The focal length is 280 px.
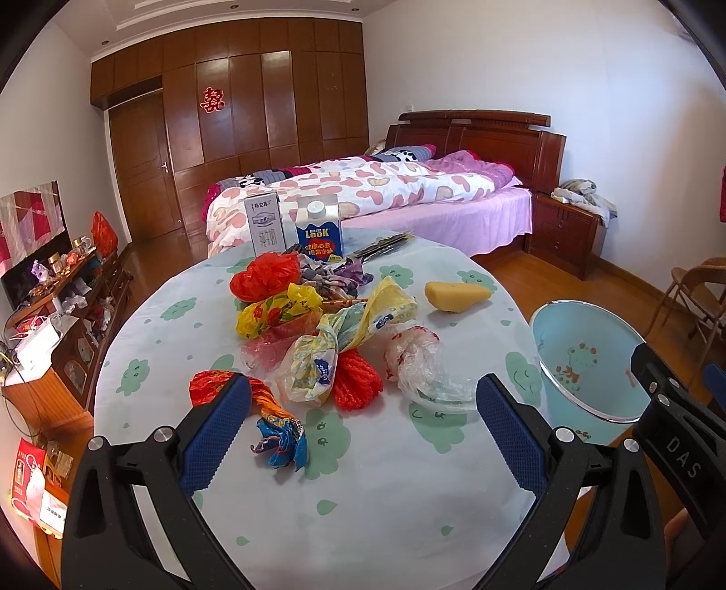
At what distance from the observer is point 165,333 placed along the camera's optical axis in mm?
314

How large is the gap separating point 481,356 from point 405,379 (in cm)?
9.2

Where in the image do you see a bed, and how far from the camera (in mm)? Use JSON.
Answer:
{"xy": [386, 191], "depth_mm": 1203}

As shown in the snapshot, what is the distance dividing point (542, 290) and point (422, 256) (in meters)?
1.374

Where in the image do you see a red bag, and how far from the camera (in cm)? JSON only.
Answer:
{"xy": [261, 277], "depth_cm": 28.1}

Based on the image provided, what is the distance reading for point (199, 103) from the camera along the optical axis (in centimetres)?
218.7

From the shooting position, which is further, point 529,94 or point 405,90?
point 405,90

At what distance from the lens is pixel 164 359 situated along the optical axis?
27.1 centimetres

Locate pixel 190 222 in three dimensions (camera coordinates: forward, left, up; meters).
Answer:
(2.831, 2.087, 0.914)

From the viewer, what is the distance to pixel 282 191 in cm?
120.5

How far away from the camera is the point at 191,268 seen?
18.78 inches

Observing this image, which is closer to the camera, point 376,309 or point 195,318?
point 376,309

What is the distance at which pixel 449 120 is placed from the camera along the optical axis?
220.0 cm

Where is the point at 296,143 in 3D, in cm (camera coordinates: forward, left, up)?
(306.7, 83.8, 194.0)

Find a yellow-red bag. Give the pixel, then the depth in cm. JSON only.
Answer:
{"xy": [272, 316], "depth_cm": 28.2}

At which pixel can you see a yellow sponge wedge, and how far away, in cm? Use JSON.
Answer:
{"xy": [456, 295], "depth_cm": 30.1}

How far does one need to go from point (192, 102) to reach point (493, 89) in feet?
10.219

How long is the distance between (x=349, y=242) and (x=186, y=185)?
10.365ft

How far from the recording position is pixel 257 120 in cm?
266.8

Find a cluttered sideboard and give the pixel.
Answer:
(59, 327)

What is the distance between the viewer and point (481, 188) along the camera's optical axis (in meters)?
1.409

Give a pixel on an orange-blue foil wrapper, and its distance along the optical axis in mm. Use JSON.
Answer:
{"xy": [277, 427], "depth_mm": 180}

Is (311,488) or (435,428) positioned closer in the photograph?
(311,488)
